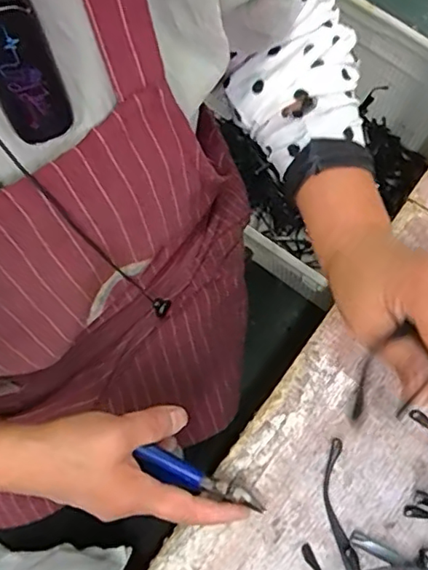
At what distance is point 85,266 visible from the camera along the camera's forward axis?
30.0cm

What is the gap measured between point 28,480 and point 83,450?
0.129ft

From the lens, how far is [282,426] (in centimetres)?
39.8

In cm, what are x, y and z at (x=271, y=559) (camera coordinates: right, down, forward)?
(3.8, 18.2, 38.3)

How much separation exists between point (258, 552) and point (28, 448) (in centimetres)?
16.5

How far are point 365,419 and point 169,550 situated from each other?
15.9 centimetres

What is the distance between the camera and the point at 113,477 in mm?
348

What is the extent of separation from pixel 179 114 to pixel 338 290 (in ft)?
0.439

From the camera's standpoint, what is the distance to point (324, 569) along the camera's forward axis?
1.241 feet

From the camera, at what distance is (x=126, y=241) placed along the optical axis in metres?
0.311

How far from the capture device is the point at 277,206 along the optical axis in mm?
1149

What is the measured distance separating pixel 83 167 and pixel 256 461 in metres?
0.238

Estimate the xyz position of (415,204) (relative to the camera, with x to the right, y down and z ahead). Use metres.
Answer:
(0.152, -0.060, 0.420)

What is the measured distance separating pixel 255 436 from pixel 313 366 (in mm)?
63

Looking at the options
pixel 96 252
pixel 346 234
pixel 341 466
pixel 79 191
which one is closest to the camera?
pixel 79 191

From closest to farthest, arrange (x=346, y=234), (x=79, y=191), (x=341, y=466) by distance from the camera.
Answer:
(x=79, y=191) < (x=346, y=234) < (x=341, y=466)

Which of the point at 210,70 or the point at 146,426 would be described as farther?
the point at 146,426

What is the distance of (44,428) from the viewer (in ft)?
1.146

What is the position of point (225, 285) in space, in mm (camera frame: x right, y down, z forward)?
(11, 0, 517)

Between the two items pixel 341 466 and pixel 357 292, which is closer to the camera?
pixel 357 292

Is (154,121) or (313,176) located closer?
(154,121)

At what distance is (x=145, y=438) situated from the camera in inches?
14.10

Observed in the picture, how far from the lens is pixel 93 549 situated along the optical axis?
18.95 inches
